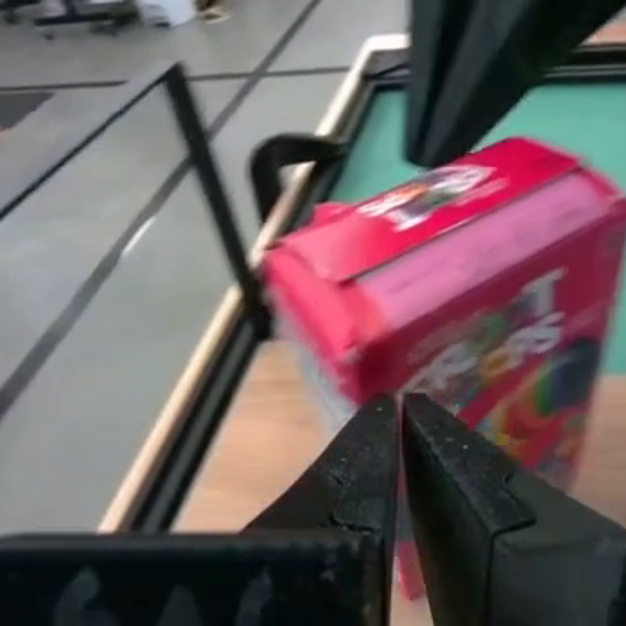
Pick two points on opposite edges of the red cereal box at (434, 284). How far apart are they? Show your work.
Real size ~ 8.2 cm
Edge pixels: (277, 243), (606, 329)
Size in the image = sqrt((606 - 277)**2 + (329 - 243)**2) = 340 px
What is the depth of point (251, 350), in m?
0.319
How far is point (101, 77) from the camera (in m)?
3.075
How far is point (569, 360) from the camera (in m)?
0.138
